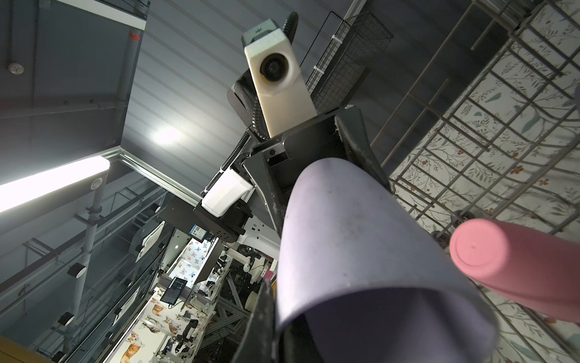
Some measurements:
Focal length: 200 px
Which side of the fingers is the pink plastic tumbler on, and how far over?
22.0 cm to the right.

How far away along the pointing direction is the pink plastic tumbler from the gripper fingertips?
7.5 cm.

